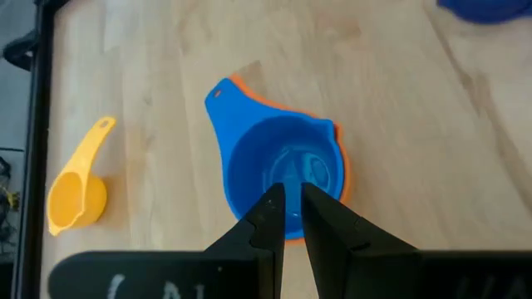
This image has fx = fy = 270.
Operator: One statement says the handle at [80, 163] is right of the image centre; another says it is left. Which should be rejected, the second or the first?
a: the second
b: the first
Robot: b
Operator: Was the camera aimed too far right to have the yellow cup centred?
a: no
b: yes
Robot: b
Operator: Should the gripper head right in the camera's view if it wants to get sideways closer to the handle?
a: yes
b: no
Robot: b
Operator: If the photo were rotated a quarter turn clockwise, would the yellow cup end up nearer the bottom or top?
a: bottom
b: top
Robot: b
